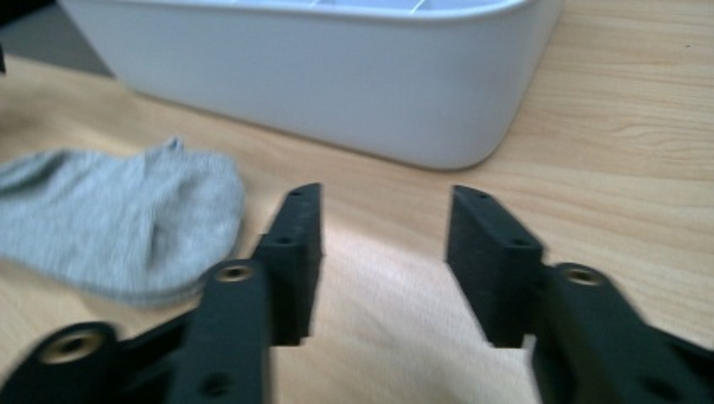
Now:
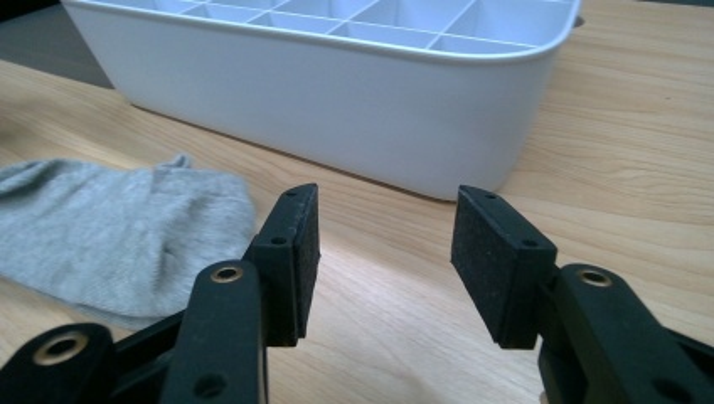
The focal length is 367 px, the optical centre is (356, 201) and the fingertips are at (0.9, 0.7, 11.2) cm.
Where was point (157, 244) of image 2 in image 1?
[148, 224]
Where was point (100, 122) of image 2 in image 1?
[104, 111]
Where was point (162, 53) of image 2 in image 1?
[154, 37]
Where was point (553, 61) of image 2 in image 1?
[549, 13]
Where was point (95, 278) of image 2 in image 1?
[95, 259]
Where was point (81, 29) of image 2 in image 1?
[79, 21]
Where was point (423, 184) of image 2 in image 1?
[415, 154]
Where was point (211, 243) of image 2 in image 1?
[201, 220]
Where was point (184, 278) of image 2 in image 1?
[176, 255]
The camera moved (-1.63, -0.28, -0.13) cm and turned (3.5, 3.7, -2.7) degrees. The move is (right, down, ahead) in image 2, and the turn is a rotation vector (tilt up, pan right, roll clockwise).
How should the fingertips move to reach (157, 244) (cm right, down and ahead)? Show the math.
Same point in image 1: (148, 224)
Lens distortion: small
Corrected for the turn = (148, 224) rotated by (-3.5, -3.7, 2.7) degrees = (113, 237)
Shift in x = 113 - 157 = -44 px
Pixels from centre = 113 - 356 = -243 px
Depth = (focal length * move right - pixels from centre * move ahead) / shift = (367 * (-1.63) - (-243) * (-0.13)) / (-44) = (-598.21 - 31.59) / (-44) = -629.8 / (-44) = 14.3 cm
Right of the camera = (x - centre x) * depth / focal length = (157 - 356) * 14.3 / 367 = -7.8 cm
Down from the camera = (y - centre y) * depth / focal length = (244 - 201) * 14.3 / 367 = 1.7 cm
Offset = (right, down, depth) - fingertips = (-7.8, 1.7, 14.3) - (0.9, 0.7, 11.2) = (-8.7, 1.0, 3.1) cm
Between the fingers? no
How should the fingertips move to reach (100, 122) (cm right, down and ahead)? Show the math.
Same point in image 1: (104, 111)
Lens distortion: small
Corrected for the turn = (104, 111) rotated by (-3.5, -3.7, 2.7) degrees = (76, 118)
Shift in x = 76 - 100 = -24 px
Pixels from centre = 76 - 356 = -280 px
Depth = (focal length * move right - pixels from centre * move ahead) / shift = (367 * (-1.63) - (-280) * (-0.13)) / (-24) = (-598.21 - 36.4) / (-24) = -634.61 / (-24) = 26.4 cm
Right of the camera ≈ -18.6 cm
Down from the camera ≈ -5.8 cm
Offset = (right, down, depth) - fingertips = (-18.6, -5.8, 26.4) - (0.9, 0.7, 11.2) = (-19.5, -6.5, 15.2) cm
Between the fingers? no
